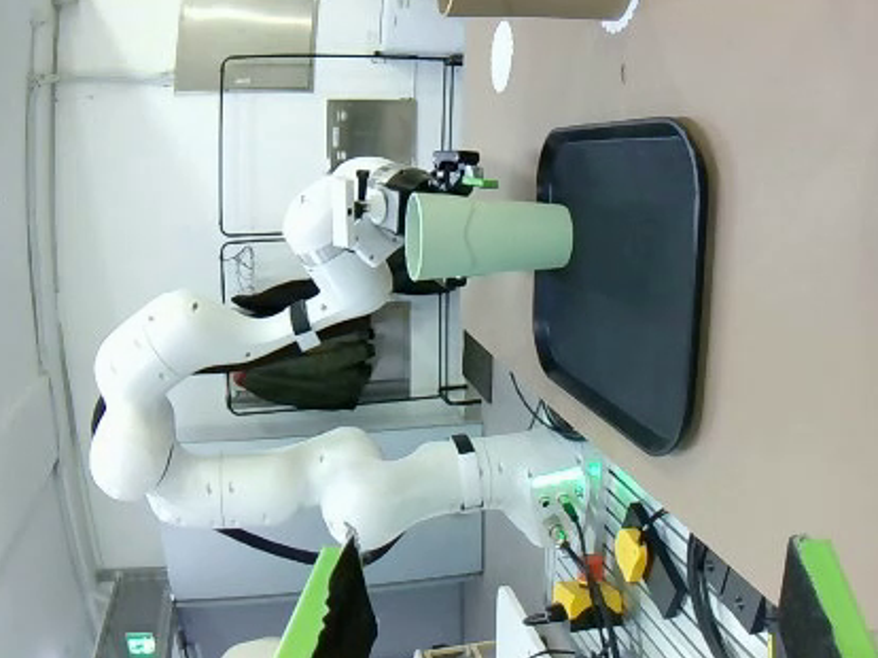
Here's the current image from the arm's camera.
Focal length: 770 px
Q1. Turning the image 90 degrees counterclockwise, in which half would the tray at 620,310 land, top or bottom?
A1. top

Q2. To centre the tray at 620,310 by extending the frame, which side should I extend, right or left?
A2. right

